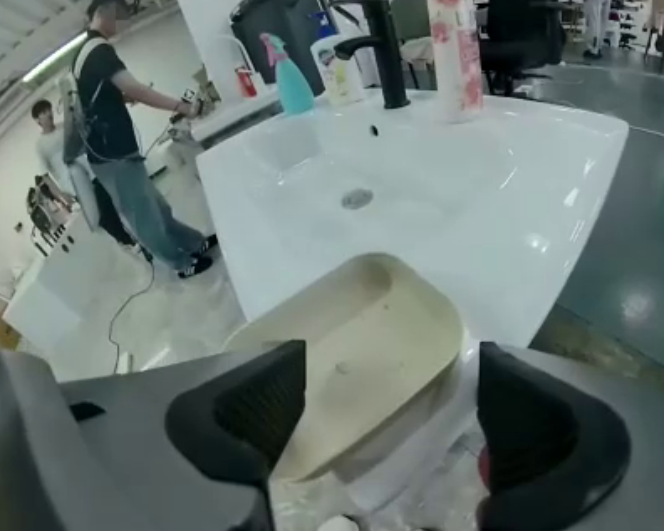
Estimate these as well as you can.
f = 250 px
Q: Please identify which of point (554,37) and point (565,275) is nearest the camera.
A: Point (565,275).
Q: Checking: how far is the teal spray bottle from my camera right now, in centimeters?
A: 49.5 centimetres.
